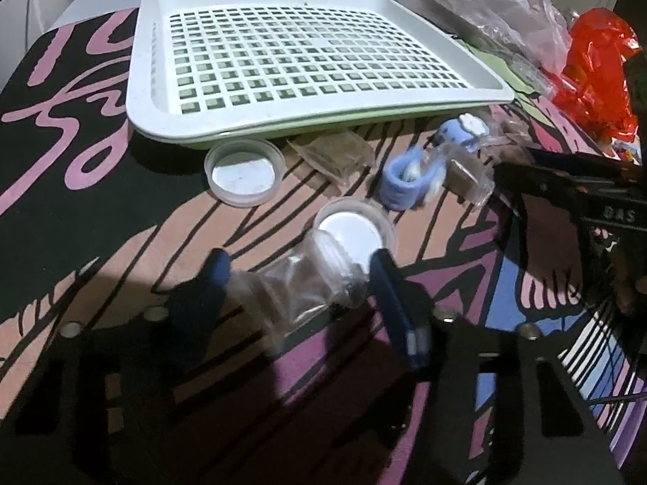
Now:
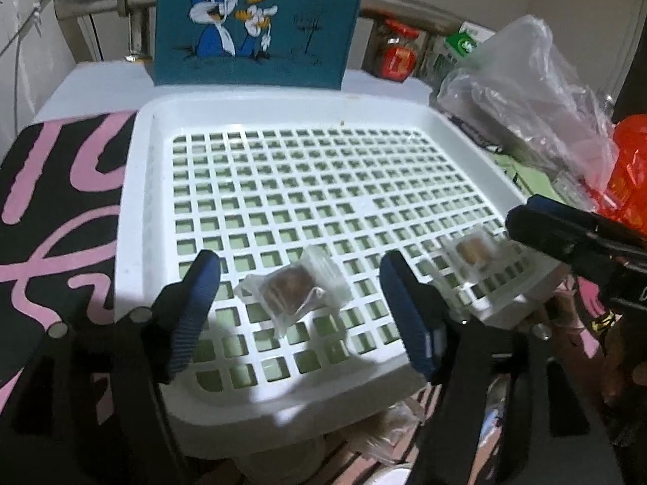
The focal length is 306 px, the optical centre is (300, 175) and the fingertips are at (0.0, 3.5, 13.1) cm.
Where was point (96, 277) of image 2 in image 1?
[109, 92]
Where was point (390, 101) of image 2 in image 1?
out of view
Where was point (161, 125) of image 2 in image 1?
[160, 6]
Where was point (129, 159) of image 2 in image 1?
[136, 31]
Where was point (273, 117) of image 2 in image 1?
out of view
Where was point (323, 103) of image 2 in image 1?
out of view
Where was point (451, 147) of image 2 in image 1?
[406, 25]
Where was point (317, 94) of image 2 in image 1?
out of view
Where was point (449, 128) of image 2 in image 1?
[403, 10]
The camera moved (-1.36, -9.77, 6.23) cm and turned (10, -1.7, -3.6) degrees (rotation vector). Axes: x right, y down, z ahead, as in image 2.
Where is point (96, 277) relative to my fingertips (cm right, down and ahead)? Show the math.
Same point in image 1: (109, 92)
Lens distortion: too large to triangulate
Depth ≈ 14.7 cm
Right of the camera ≈ -12.3 cm
Down from the camera ≈ 6.2 cm
Offset = (right, down, depth) - fingertips = (-12.3, 6.2, 14.7) - (0.0, 3.5, 13.1) = (-12.3, 2.7, 1.6) cm
Is that point where the fingertips would close? no
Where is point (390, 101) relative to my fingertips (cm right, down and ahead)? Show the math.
Same point in image 1: out of view, so can't triangulate
Depth ≈ 33.0 cm
Right of the camera ≈ 10.2 cm
Down from the camera ≈ -8.4 cm
Offset = (right, down, depth) - fingertips = (10.2, -8.4, 33.0) - (0.0, 3.5, 13.1) = (10.2, -11.9, 19.9) cm
Is that point where the fingertips would close? no
